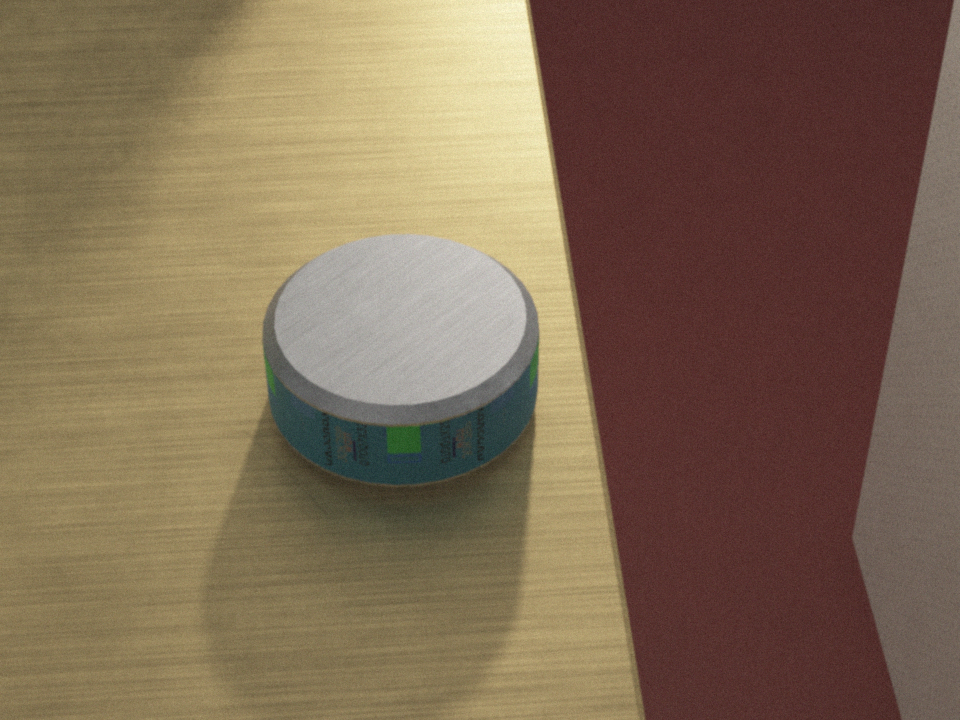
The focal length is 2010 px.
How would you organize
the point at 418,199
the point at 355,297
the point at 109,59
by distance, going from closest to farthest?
the point at 355,297 < the point at 418,199 < the point at 109,59

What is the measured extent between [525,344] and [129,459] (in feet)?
0.418

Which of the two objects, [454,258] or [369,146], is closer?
[454,258]

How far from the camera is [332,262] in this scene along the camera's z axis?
0.633 m

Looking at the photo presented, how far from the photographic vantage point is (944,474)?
139.5cm

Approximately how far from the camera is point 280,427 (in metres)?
0.619

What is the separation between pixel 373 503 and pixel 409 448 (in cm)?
2.4

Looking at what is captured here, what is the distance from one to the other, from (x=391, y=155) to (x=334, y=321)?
0.132m

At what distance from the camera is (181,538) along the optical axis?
1.958ft

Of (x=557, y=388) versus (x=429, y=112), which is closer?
(x=557, y=388)

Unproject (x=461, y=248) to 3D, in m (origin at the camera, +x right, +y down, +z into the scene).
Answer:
(-0.006, -0.035, 0.638)

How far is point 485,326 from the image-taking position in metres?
0.611

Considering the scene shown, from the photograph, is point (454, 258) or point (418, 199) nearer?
point (454, 258)

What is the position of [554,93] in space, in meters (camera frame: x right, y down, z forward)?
(0.079, -0.282, 2.131)

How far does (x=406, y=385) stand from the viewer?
0.593 m

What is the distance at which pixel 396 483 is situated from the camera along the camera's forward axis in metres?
0.605

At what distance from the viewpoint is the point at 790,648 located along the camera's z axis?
1599 mm

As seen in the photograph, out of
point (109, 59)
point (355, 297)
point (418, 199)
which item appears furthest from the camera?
point (109, 59)

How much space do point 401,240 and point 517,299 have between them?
0.046 m

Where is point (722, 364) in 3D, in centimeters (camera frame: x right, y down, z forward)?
(22.1, 0.4, 183.3)

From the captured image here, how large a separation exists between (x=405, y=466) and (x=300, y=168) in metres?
0.165

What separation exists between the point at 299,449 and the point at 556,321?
0.103 meters

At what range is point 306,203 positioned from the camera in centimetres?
70.9
